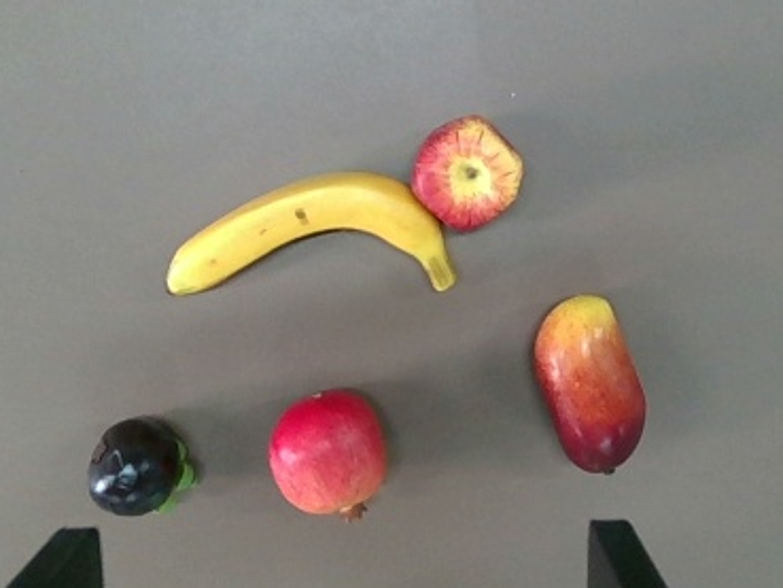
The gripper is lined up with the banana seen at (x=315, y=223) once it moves 4.7 centimetres to the left and 3.4 centimetres up.
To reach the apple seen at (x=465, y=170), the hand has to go right.
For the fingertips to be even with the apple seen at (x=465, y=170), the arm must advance 34.2 centimetres.
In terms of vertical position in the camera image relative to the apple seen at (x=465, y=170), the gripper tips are further down.
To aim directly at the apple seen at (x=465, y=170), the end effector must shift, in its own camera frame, up.
